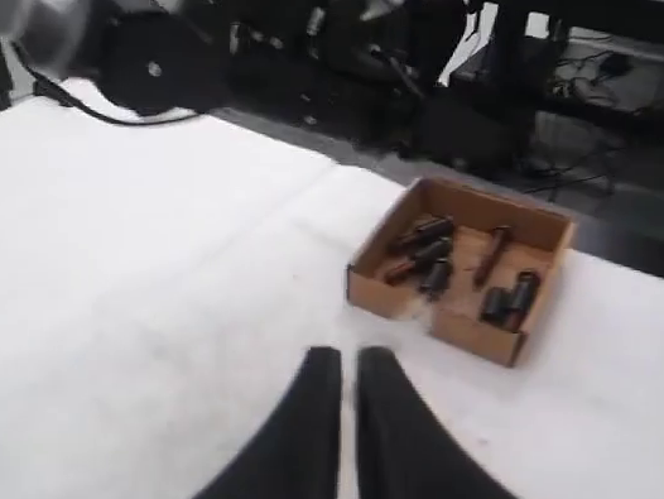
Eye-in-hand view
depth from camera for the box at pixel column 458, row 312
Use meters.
Roughly 0.477m
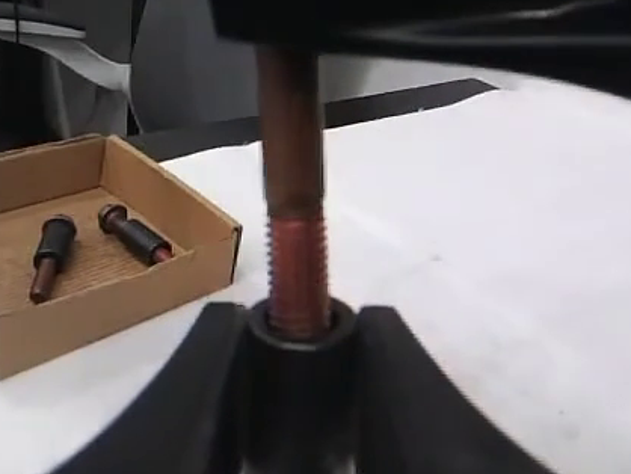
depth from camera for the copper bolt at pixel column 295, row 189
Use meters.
Roughly 0.100m
